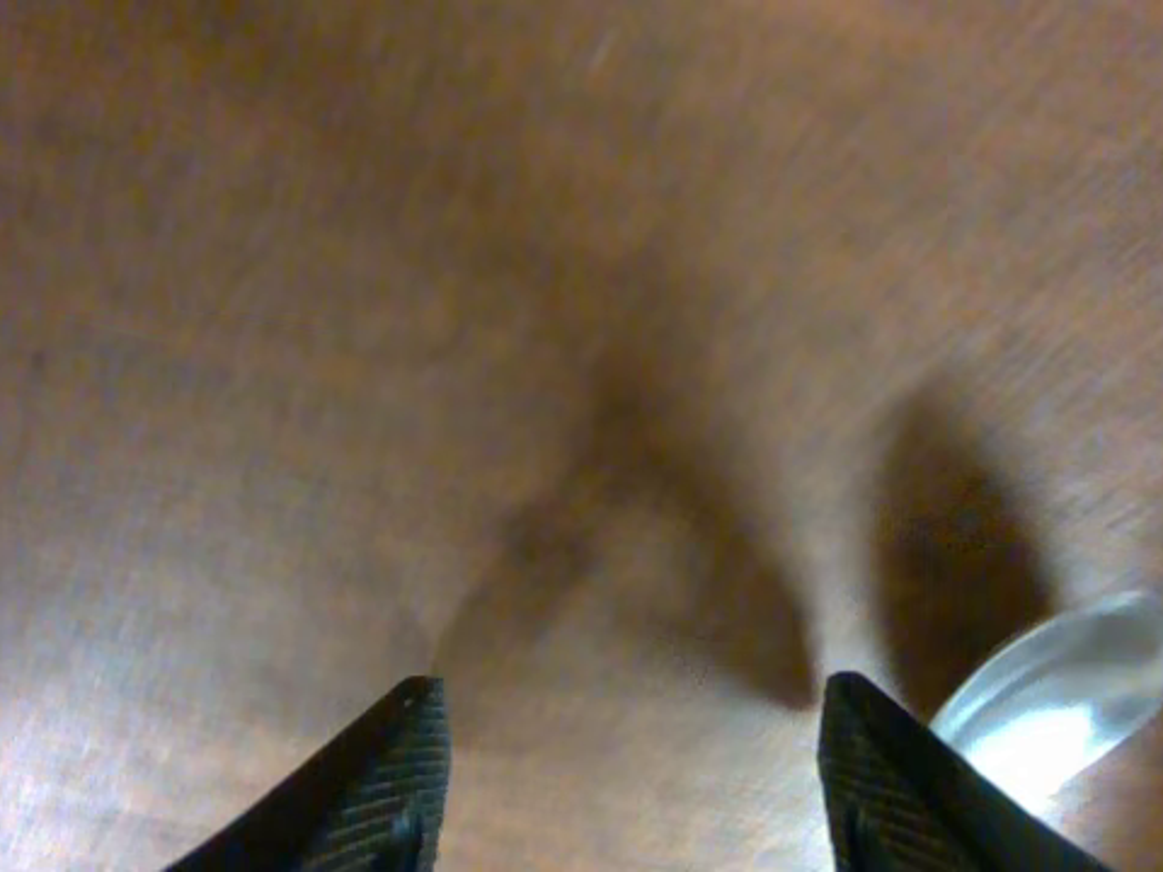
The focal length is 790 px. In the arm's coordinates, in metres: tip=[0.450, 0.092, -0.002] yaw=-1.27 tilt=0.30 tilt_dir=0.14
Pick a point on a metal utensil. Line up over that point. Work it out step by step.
Metal utensil: pixel (1076, 681)
Going straight down, the gripper lands at: (631, 695)
Error right in the picture ≈ 0.057 m
Error up in the picture ≈ 0.002 m
Picture right, in the arm's axes = (cos(yaw), sin(yaw)) = (cos(-1.27), sin(-1.27)) = (0.296, -0.955)
Picture up, in the arm's axes = (-sin(yaw), cos(yaw)) = (0.955, 0.296)
Move = error right × picture right + error up × picture up = 0.057 × (0.296, -0.955) + 0.002 × (0.955, 0.296) = (0.019, -0.054) m
Goal = tip + move = (0.450, 0.092) + (0.019, -0.054) = (0.469, 0.038) m
Distance to move = √(0.019² + (-0.054)²) = 0.057 m
Lined up to begin with (within 0.02 m)? 0.057 ≥ 0.02, so no
